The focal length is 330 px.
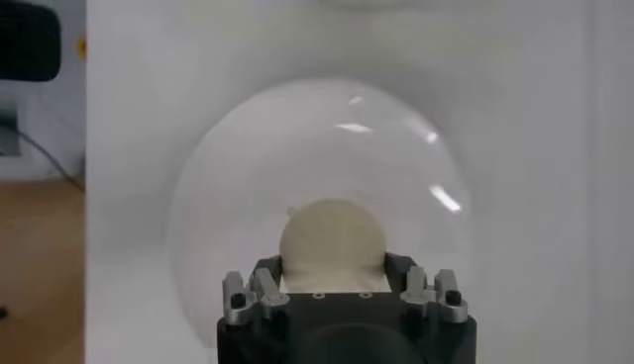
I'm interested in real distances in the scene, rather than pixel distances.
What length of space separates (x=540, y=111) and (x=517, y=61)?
6.9cm

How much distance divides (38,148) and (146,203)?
2.176 feet

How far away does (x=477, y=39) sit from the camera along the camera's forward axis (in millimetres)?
393

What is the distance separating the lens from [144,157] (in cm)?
31.1

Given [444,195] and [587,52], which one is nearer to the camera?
[444,195]

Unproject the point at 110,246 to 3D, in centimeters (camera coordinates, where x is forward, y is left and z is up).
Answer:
(30.5, 19.7, -5.7)

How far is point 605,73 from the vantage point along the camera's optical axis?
421 millimetres

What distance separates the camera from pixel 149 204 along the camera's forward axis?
0.312m

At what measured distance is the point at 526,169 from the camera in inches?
16.00

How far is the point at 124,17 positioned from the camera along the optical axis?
0.310 meters

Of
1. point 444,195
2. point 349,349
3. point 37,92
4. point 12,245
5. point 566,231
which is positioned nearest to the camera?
point 349,349

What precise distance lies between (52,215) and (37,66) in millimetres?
435

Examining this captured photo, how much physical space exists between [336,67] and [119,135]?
8.90 inches

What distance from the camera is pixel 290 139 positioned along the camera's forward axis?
1.092 ft

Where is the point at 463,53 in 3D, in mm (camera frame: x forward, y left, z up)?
(389, -170, 157)

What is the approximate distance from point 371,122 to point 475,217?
0.171 metres

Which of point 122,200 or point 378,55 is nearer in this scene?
point 122,200

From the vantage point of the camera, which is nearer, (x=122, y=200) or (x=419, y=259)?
(x=122, y=200)

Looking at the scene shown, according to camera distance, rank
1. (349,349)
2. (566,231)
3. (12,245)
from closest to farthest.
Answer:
(349,349), (566,231), (12,245)

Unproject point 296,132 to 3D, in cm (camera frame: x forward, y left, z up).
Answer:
(33.3, 2.4, 5.4)

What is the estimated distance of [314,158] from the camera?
13.41 inches

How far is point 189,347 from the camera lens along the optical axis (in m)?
0.318

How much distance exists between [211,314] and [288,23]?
0.305m
